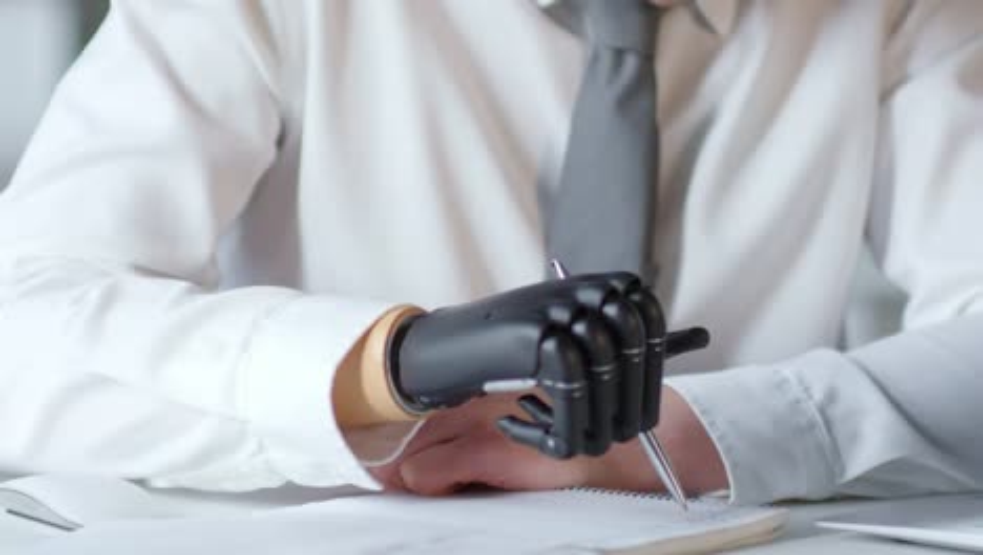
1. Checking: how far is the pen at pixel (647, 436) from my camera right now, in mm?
Approximately 1228 mm.
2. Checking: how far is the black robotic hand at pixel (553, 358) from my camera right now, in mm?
Approximately 1149 mm.
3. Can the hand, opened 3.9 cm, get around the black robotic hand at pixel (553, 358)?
No.
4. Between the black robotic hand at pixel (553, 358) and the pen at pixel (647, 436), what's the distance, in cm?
Approximately 10.1 cm.
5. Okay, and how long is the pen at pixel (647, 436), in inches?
Approximately 5.5 in.
